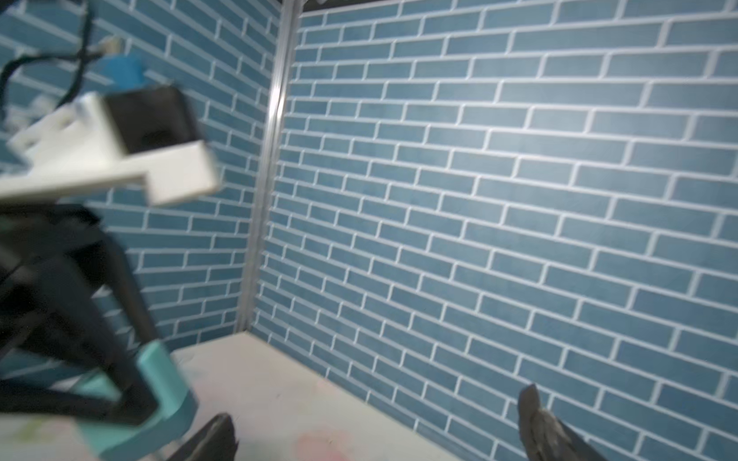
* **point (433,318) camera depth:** 61.6 centimetres
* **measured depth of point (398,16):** 69.0 centimetres
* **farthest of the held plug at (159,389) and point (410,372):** point (410,372)
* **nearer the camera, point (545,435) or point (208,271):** point (545,435)
